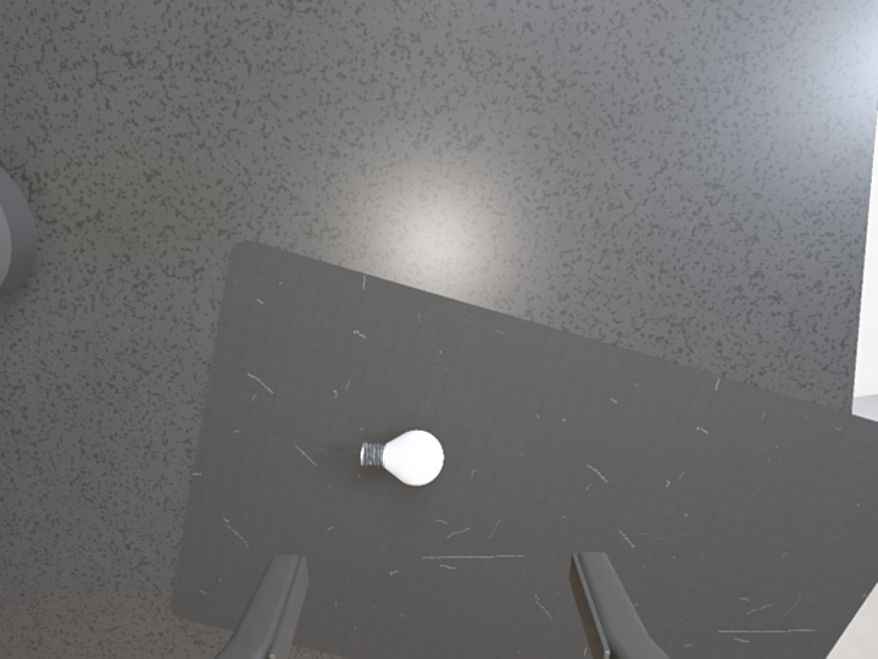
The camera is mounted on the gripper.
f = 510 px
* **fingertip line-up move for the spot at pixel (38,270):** left: 0.227 metres / up: 0.037 metres
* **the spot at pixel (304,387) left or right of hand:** left
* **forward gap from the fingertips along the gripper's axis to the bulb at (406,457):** 0.144 metres
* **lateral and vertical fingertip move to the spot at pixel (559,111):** right: 0.063 metres / up: 0.120 metres
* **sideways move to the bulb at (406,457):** left: 0.017 metres
